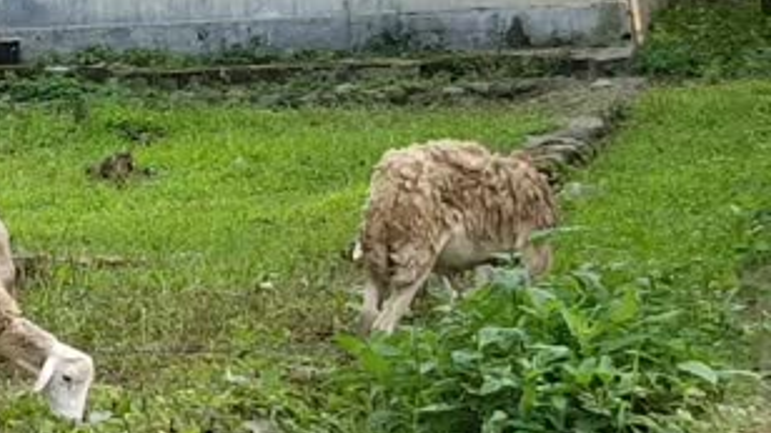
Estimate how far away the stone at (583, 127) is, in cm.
1453.1
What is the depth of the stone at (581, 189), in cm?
1215.2
